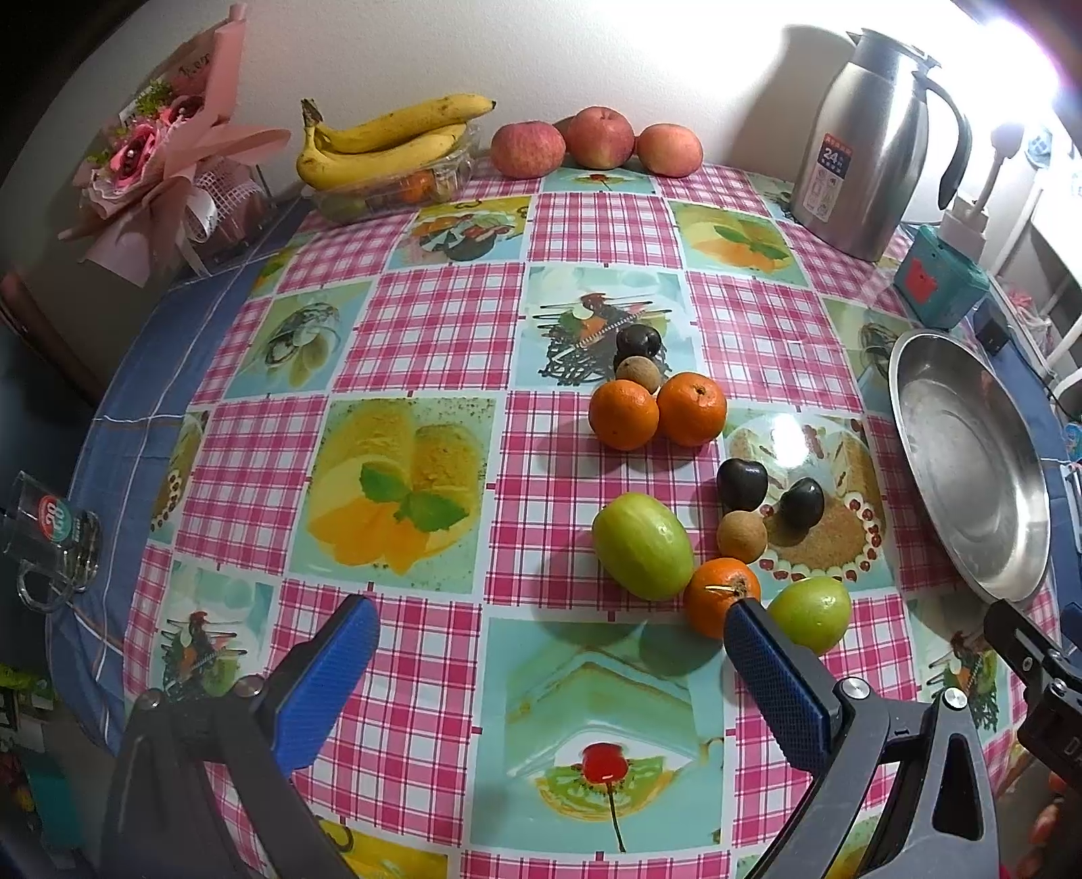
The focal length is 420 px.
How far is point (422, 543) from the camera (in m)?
0.208
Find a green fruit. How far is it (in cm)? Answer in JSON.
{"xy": [640, 541], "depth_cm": 16.8}
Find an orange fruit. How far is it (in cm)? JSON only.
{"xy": [621, 407], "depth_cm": 19.9}
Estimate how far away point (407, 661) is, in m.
0.181
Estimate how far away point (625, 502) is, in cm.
17.8
